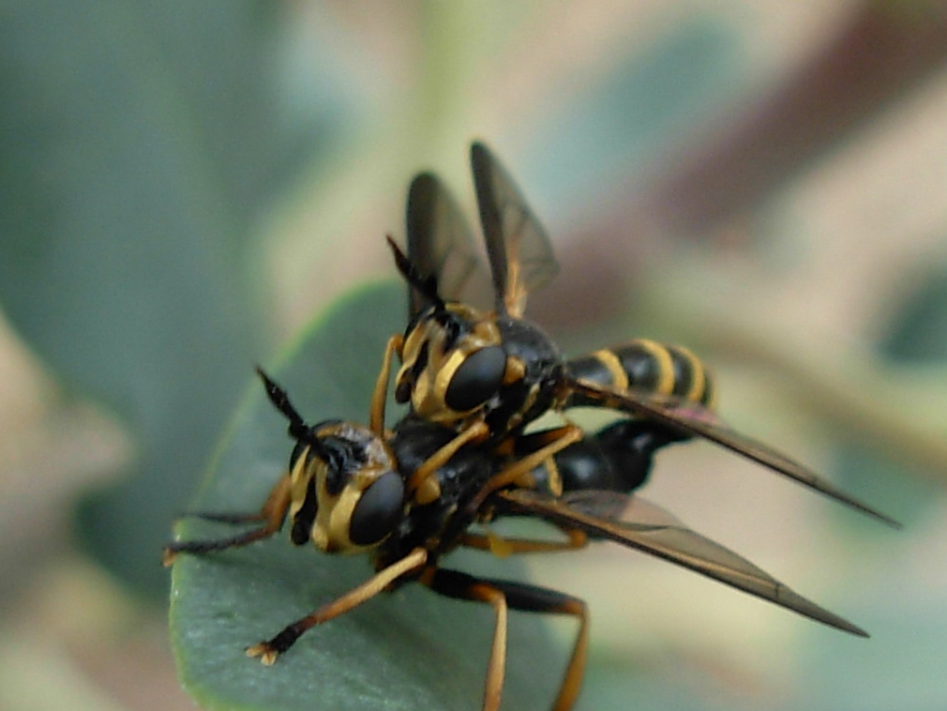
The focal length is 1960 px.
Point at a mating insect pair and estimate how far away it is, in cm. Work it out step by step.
Pixel: (497, 451)
Edges: (261, 374), (857, 628)
Size in the image = sqrt((857 - 261)^2 + (628 - 374)^2) = 648 px
Actual size: about 1.4 cm
Distance from the camera = focal length * actual size / size in the image = 1960 * 1.4 / 648 = 4.2 cm
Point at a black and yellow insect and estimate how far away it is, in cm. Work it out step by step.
Pixel: (452, 509)
Edges: (202, 514), (863, 632)
Size in the image = sqrt((863 - 202)^2 + (632 - 514)^2) = 671 px
Actual size: about 1.4 cm
Distance from the camera = focal length * actual size / size in the image = 1960 * 1.4 / 671 = 4.1 cm
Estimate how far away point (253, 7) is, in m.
0.05
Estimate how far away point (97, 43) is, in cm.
4.6
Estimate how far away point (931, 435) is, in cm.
5.7
